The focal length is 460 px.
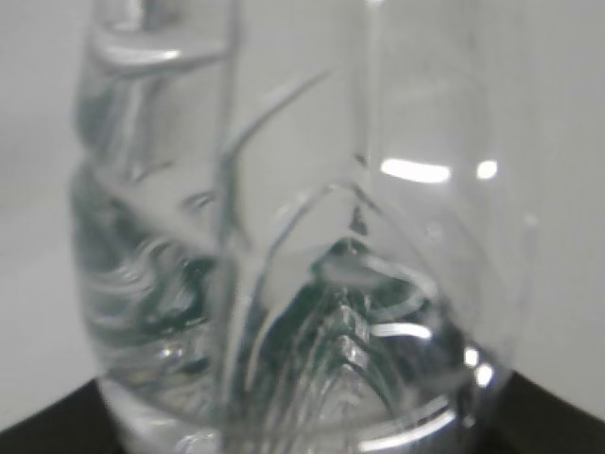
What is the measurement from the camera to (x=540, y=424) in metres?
0.06

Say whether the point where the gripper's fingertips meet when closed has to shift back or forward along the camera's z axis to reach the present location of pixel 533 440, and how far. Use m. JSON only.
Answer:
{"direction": "back", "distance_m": 0.061}

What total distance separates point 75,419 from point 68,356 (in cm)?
31.0

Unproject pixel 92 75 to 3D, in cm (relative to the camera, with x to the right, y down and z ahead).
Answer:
(-13.8, -8.8, 30.4)

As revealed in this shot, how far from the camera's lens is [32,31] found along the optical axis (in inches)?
10.28

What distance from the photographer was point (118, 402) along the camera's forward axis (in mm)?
73

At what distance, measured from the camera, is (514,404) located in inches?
2.77

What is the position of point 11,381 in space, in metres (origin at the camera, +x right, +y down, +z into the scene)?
(-0.183, 0.107, 0.292)

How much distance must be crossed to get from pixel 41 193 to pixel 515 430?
29.6cm

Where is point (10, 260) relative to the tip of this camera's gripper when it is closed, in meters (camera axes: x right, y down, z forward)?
(-0.172, 0.004, 0.155)

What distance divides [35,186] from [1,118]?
0.05 metres

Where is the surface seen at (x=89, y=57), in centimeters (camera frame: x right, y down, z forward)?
(-13.8, -9.8, 30.0)

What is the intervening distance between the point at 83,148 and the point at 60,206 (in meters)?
0.04

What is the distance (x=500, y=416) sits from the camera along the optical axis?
0.220 ft

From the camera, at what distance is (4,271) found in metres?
0.27

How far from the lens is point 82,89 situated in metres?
0.30

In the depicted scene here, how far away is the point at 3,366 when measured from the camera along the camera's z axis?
28.5 cm

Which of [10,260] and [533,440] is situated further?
[10,260]

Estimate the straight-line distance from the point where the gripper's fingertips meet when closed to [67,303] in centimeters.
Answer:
26.4

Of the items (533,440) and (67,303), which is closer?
(533,440)

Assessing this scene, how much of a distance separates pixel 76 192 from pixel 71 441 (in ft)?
0.89

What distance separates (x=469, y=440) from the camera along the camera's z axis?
7.1 cm

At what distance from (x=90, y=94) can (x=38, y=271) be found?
11.8 centimetres
